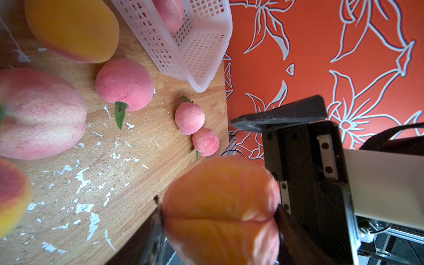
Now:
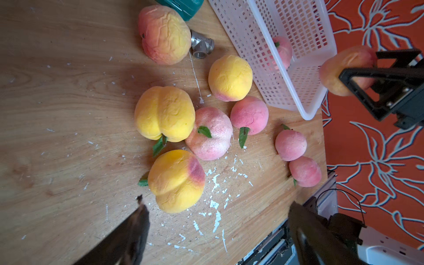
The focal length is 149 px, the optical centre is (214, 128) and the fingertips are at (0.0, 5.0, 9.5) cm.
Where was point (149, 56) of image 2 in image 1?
out of view
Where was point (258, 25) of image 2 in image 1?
out of view
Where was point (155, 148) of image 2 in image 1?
out of view
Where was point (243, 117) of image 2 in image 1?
[111, 87]
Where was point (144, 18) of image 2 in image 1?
out of view
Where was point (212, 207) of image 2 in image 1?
[81, 212]
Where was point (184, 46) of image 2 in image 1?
out of view
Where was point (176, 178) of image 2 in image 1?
out of view
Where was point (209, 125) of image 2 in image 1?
[12, 103]
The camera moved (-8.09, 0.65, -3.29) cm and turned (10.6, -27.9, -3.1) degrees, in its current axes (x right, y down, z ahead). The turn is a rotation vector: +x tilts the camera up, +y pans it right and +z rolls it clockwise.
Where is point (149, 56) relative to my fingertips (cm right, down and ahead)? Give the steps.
In image 1: out of view, so can't triangulate
Estimated depth ~ 21.2 cm
Right of the camera ~ -9.3 cm
Down from the camera ~ -9.6 cm
From the fingertips = (right, down, depth) - fingertips = (-9.3, -9.6, 21.2) - (0.0, 5.0, 9.5) = (-9.3, -14.6, 11.7) cm
Between the fingers? no
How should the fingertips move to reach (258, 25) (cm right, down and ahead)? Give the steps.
In image 1: out of view, so can't triangulate
Estimated depth ~ 24.3 cm
Right of the camera ~ 7.2 cm
Down from the camera ~ -15.7 cm
From the fingertips = (right, down, depth) - fingertips = (7.2, -15.7, 24.3) - (0.0, 5.0, 9.5) = (7.2, -20.7, 14.8) cm
Between the fingers? no
